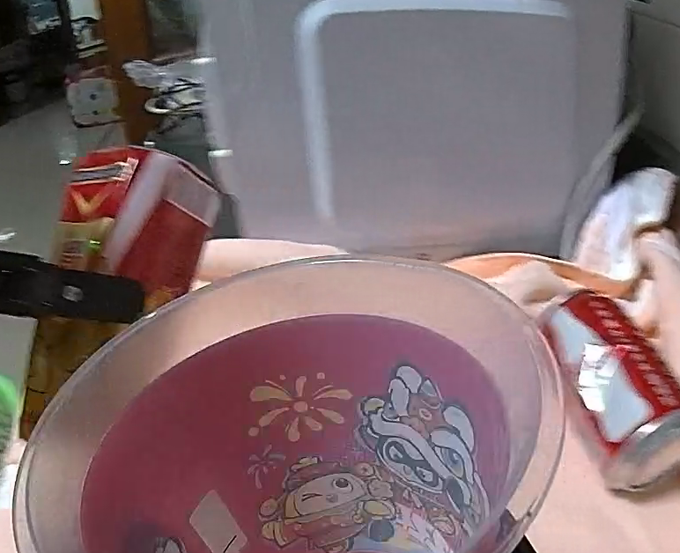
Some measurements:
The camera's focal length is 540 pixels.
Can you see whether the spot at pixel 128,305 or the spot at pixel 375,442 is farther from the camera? Farther: the spot at pixel 128,305
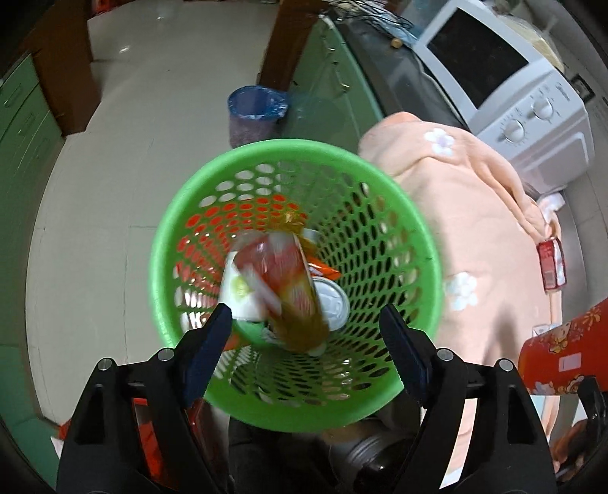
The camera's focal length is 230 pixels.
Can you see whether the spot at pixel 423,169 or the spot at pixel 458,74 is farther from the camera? Farther: the spot at pixel 458,74
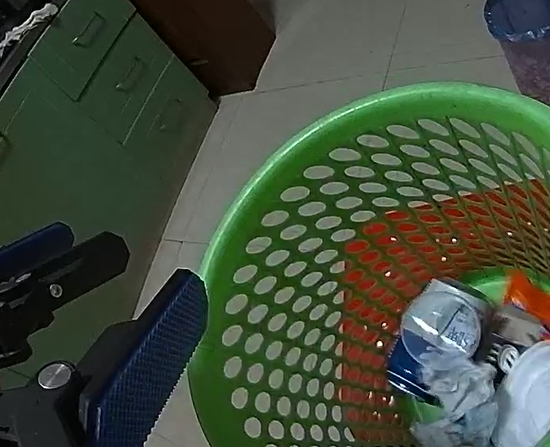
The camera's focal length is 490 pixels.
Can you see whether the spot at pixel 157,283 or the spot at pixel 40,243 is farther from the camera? Farther: the spot at pixel 157,283
